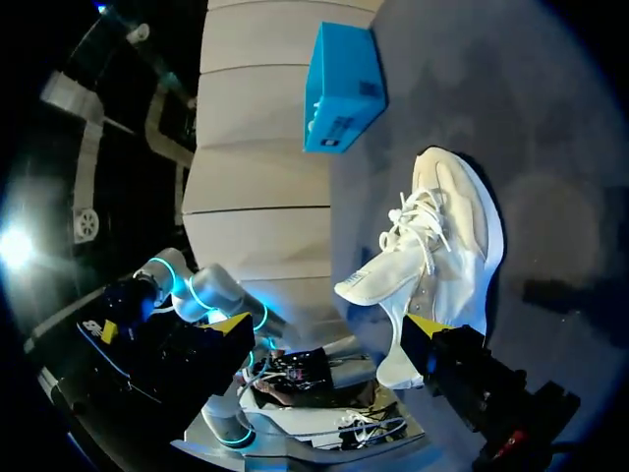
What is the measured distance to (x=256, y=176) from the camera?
64.40 inches

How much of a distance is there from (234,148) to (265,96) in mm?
584

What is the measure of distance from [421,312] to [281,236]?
5.537ft

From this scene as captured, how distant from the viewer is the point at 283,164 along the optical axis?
1.709 m

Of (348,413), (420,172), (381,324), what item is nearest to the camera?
(420,172)

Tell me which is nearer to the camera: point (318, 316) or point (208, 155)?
point (208, 155)

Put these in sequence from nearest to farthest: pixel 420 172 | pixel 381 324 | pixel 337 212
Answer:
pixel 420 172 < pixel 381 324 < pixel 337 212

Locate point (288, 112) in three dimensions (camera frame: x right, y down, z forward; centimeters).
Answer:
(-37.4, -122.5, 165.9)

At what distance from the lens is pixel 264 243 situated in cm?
177.8

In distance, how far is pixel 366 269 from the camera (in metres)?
0.180

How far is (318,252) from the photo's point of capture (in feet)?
6.391

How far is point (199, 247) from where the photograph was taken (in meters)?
1.649

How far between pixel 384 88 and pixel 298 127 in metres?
1.643

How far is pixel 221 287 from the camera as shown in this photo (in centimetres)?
45.9

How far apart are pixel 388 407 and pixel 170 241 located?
6.704 metres

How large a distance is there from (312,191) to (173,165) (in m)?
6.085

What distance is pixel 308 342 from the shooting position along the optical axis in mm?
1961

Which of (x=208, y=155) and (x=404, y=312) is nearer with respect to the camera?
(x=404, y=312)

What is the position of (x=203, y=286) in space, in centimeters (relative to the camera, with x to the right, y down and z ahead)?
(-30.9, 11.1, 44.1)

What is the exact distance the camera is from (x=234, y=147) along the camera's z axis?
1673mm

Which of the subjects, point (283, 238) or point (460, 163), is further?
point (283, 238)

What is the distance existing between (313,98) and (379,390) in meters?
2.883

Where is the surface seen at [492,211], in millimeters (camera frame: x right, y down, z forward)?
(170, -31, 162)
